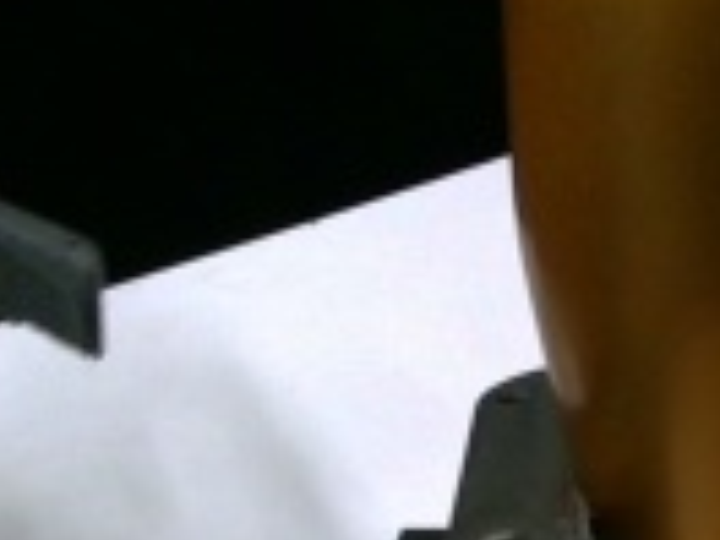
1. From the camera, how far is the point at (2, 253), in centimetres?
About 27.2 cm.
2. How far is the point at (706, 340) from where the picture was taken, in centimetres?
It's about 6.8 cm away.
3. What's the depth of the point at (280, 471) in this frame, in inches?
14.8 in.
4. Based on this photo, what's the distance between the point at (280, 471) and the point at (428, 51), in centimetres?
Roughly 60.8 cm in a straight line.
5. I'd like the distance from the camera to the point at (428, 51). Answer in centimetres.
The depth is 93.3 cm.
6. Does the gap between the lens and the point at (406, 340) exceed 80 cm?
no
